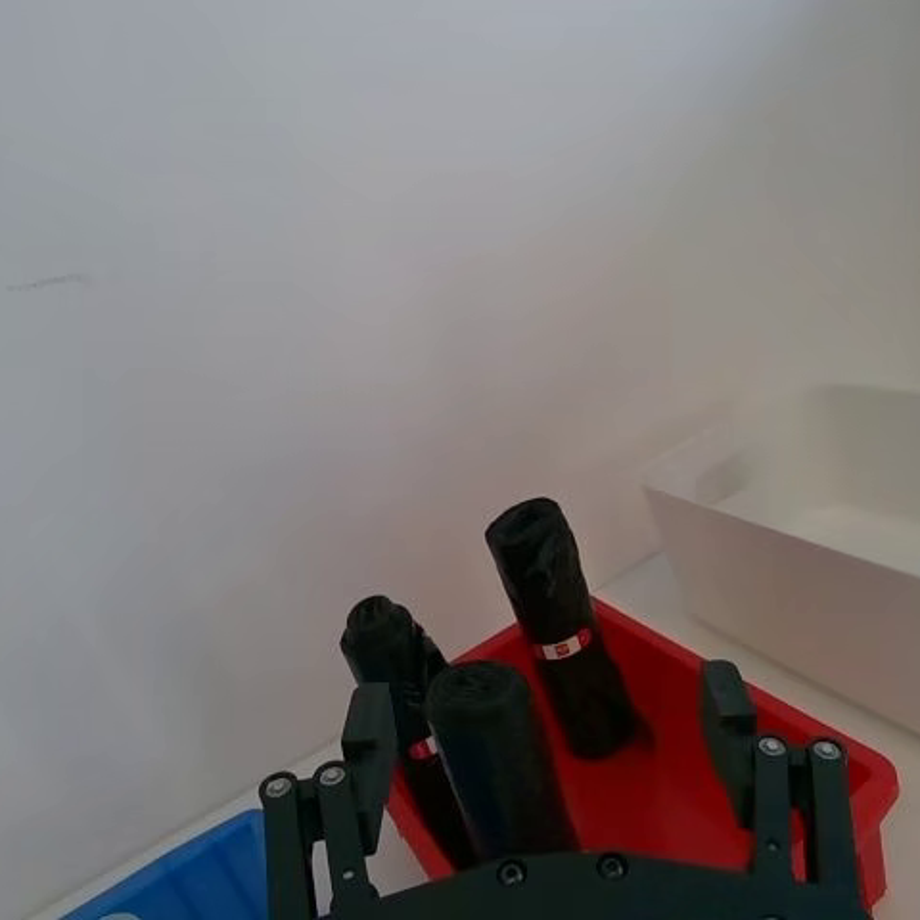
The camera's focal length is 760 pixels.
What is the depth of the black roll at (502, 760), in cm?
28.8
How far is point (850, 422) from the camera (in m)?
0.579
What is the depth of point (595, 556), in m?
0.622
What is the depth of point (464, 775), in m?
0.278
